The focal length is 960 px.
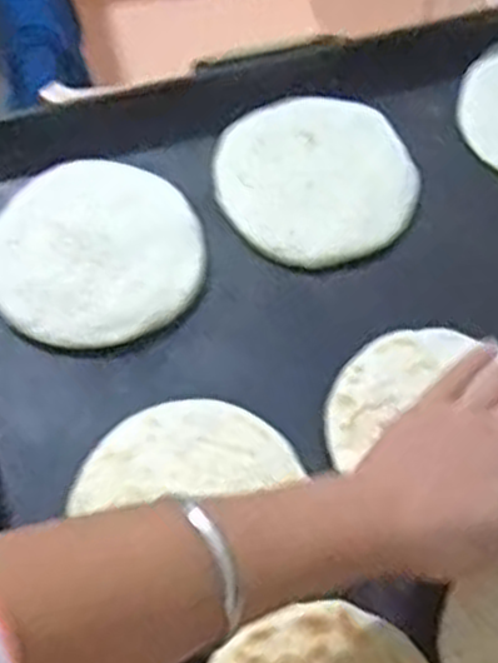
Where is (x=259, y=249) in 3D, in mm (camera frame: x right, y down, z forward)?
(7, -50, 603)

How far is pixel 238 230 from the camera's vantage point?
607 millimetres

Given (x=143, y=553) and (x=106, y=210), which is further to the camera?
(x=106, y=210)

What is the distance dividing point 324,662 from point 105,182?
328 mm

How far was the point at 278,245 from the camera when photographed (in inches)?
23.71

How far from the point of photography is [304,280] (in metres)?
0.60

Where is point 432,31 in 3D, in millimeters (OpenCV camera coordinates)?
(124, -201, 669)

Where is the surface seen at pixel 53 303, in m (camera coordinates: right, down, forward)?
(-0.115, -0.016, 0.580)

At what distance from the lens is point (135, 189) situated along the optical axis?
617 millimetres

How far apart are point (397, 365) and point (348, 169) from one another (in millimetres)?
147

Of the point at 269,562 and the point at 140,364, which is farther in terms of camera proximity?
the point at 140,364

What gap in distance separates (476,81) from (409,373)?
0.23 meters

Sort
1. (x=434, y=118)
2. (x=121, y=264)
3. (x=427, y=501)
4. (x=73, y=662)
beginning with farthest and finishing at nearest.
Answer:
(x=434, y=118)
(x=121, y=264)
(x=427, y=501)
(x=73, y=662)

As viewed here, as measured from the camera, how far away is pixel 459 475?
0.44 meters

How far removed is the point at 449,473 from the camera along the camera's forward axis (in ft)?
1.44

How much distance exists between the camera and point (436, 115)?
65.3 centimetres

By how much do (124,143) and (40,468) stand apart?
22.4 cm

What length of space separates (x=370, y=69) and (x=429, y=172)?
0.08m

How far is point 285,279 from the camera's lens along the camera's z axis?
60.1cm

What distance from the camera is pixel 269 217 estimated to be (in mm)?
607

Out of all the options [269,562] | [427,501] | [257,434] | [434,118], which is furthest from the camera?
[434,118]

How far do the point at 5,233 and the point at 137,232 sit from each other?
0.08m

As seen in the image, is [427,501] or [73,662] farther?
[427,501]
